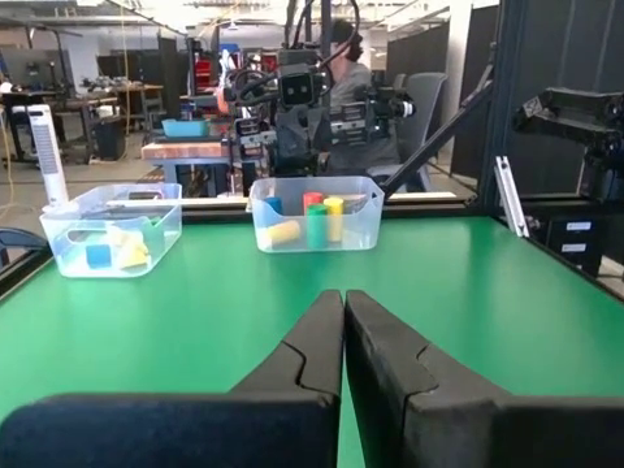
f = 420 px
| camera range to the surface at (298,248) (m) | 0.630 |
| sensor-to-surface at (37,263) distance (m) | 0.598 |
| range the surface at (298,248) to the surface at (577,133) (m) | 0.536 |
| camera depth of the surface at (139,242) (m) | 0.547 |
| true distance the surface at (37,263) to the surface at (469,104) (m) | 0.734 |
| sensor-to-surface at (16,100) distance (m) | 4.427 |
